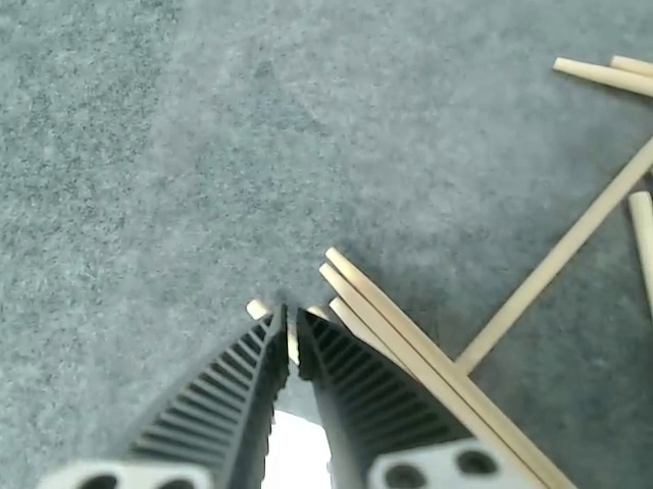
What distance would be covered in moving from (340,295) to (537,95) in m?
0.090

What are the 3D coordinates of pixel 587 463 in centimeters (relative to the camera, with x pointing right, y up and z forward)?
(7.6, -6.3, 13.3)

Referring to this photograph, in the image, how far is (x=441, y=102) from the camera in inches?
6.08

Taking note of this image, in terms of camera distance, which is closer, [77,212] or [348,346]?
[348,346]

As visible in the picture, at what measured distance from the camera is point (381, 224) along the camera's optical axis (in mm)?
153

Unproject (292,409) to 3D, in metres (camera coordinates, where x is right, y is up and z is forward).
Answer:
(-0.010, -0.053, 0.147)

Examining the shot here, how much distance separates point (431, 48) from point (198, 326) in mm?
125

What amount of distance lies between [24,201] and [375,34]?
0.148 m

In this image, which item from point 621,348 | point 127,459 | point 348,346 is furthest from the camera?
point 621,348

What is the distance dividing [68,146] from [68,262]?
46 mm

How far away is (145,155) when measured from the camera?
17.4 cm

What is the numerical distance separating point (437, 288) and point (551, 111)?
2.64 inches

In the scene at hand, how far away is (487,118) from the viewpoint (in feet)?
0.495

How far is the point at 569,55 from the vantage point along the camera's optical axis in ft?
0.487

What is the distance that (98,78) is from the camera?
0.182 m

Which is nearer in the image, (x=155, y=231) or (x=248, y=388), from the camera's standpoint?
(x=248, y=388)

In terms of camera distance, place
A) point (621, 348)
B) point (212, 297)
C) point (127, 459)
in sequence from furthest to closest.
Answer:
point (212, 297), point (621, 348), point (127, 459)

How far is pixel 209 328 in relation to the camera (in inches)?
6.31

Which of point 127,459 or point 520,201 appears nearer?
point 127,459

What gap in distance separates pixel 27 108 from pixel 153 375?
0.120 meters

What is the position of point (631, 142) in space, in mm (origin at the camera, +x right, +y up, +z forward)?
(94, 31, 142)

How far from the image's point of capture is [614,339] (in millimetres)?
136

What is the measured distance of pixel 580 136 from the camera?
145mm
